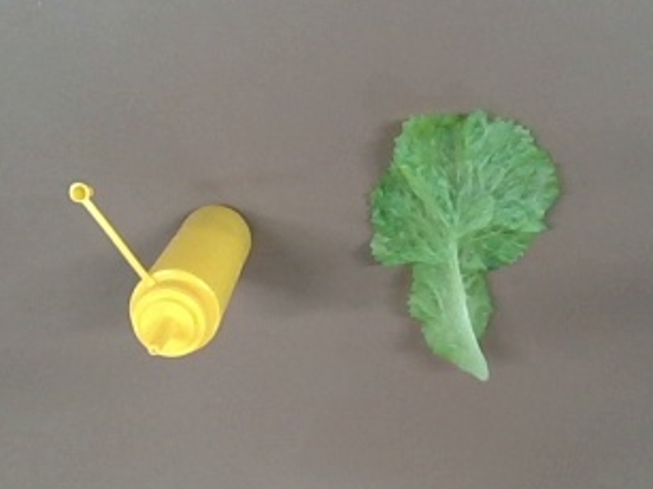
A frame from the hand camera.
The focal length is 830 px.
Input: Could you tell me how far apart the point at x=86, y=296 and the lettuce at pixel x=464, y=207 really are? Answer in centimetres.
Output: 26.8cm
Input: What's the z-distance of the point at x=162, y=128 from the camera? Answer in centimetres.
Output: 53.8cm
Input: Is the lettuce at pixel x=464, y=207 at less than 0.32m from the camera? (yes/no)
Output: No
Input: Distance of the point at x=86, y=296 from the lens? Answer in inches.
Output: 22.6in
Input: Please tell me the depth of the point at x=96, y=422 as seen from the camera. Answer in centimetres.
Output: 60.4cm
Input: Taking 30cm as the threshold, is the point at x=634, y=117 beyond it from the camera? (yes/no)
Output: Yes
